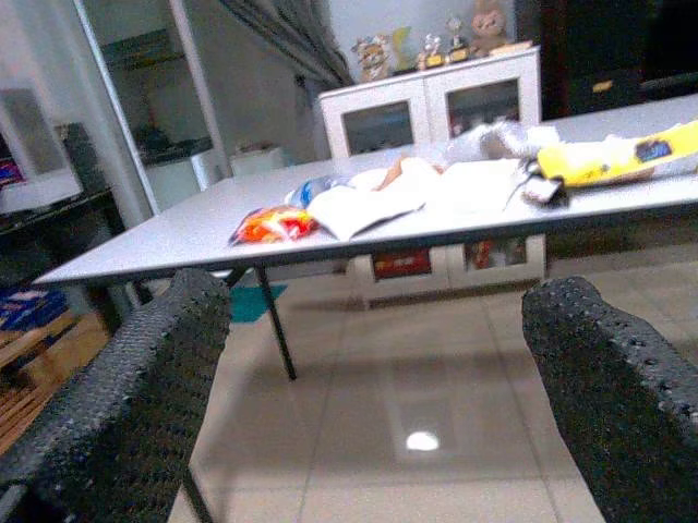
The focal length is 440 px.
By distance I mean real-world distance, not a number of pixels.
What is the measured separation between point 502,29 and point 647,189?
1.334 metres

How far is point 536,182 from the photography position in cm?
55.4

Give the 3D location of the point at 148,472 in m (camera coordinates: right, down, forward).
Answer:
(-0.029, 0.032, 0.065)

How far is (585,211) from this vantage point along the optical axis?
474 mm

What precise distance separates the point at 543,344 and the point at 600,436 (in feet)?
0.075

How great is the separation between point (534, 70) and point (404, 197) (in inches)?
40.74

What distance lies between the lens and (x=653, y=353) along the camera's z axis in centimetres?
6.5

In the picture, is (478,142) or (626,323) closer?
(626,323)

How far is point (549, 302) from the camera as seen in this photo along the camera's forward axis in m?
0.090

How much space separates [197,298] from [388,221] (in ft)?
1.667

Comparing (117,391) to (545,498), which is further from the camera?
(545,498)

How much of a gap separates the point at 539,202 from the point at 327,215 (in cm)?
26.7

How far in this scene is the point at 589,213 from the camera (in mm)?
472

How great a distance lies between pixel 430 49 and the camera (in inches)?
64.19

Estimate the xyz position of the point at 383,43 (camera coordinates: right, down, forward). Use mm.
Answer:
(131, -781, 1616)

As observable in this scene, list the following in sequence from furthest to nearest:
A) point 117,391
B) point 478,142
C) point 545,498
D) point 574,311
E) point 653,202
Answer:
1. point 545,498
2. point 478,142
3. point 653,202
4. point 574,311
5. point 117,391

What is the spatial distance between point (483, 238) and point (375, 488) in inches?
29.35

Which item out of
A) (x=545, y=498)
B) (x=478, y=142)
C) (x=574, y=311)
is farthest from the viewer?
(x=545, y=498)

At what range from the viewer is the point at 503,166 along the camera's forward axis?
2.107 ft

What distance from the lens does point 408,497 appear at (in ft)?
3.177

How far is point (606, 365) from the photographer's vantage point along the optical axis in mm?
71

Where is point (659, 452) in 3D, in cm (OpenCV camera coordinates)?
(4.2, 2.6, 5.9)

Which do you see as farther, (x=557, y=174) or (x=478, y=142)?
(x=478, y=142)
